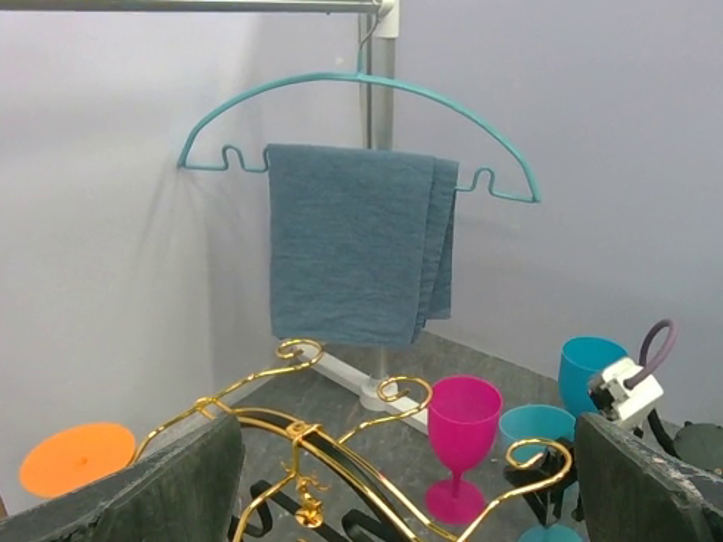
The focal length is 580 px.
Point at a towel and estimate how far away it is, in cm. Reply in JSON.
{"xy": [361, 217], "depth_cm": 65.4}
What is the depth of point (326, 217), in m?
0.658
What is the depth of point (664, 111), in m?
0.734
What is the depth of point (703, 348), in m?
0.847
